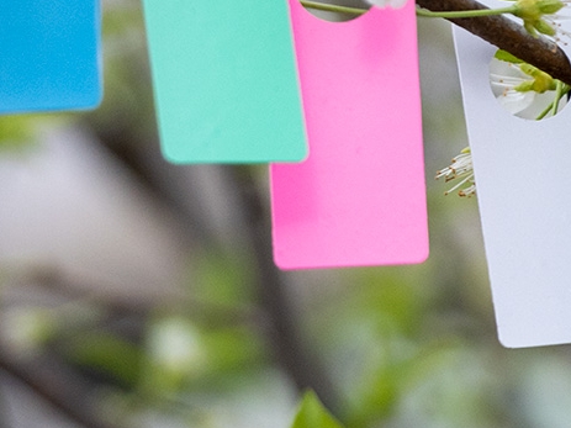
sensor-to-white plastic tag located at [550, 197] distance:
347 mm
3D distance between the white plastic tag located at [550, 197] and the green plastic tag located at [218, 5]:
73 mm
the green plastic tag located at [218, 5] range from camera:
328 mm
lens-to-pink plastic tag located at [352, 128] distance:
350 mm
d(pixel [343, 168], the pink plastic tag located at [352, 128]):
7 mm
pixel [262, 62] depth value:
327 mm
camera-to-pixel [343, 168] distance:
349 mm
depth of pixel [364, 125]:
350 mm
